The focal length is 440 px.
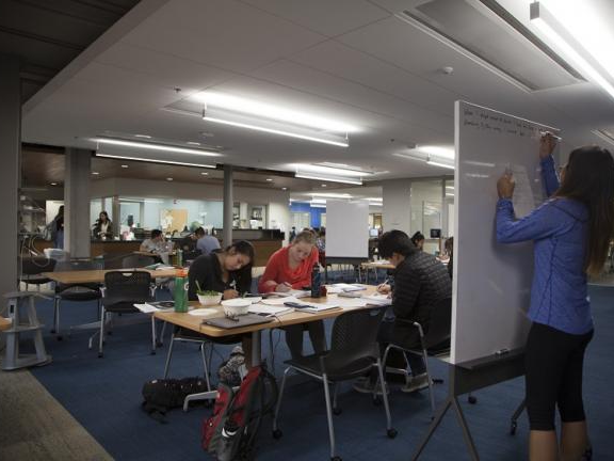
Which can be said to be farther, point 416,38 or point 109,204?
point 109,204

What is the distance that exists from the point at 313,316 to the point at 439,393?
4.52ft

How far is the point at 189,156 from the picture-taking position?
9445 millimetres

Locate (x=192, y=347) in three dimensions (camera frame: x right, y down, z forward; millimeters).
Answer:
(-1205, 1229, 4601)

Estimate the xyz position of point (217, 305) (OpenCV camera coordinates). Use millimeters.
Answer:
(-635, 536, 3117)

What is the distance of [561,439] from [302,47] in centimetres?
318

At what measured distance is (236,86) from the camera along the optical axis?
4664 millimetres

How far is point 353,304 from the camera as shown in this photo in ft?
10.8

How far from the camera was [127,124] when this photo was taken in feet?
21.4

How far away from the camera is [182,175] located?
12.8m

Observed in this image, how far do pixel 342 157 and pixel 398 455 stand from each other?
7.20m

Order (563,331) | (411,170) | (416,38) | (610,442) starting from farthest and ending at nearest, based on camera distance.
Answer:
(411,170), (416,38), (610,442), (563,331)

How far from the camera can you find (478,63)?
383cm

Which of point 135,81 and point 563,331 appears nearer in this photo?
point 563,331

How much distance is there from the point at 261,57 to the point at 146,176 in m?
10.4

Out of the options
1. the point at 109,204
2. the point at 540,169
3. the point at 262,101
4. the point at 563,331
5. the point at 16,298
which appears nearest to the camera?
the point at 563,331

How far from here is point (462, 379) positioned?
1875mm

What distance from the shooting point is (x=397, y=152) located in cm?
830

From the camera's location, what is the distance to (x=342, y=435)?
8.97 feet

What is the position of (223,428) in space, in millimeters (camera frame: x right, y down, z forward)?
(-454, 1074, 2372)

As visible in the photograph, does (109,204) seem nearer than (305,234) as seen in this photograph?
No

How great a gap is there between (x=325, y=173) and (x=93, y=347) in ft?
24.4

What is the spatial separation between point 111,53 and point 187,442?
3208 mm
